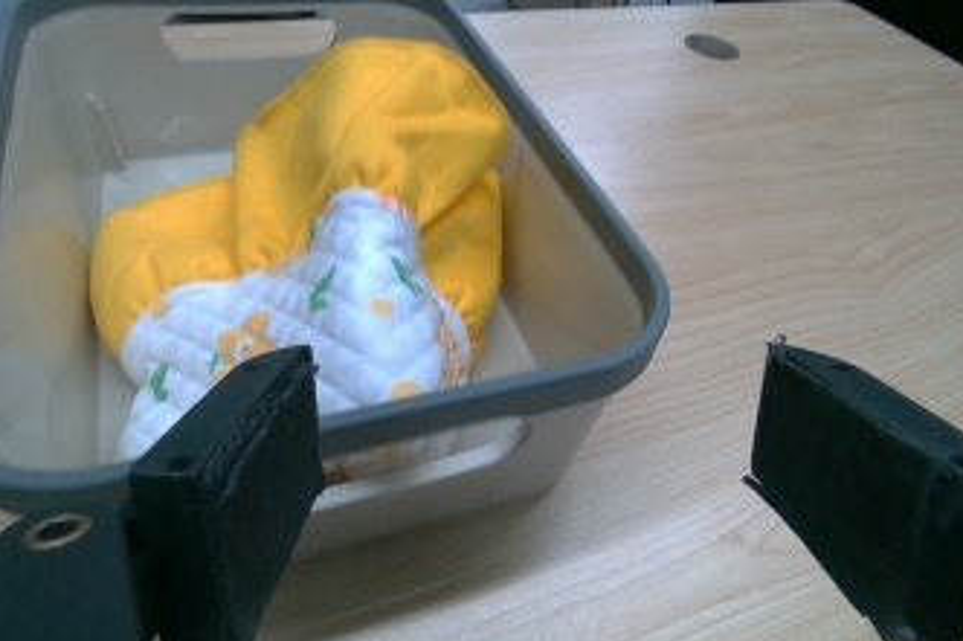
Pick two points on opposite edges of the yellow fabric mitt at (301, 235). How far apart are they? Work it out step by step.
Physical size ≈ 16.5 cm
Edge pixels: (90, 283), (498, 192)
Size in pixels = √((498 − 90)² + (283 − 192)²) = 418 px
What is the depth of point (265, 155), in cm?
25.3
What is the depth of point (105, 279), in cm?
23.9
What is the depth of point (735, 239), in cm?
36.4
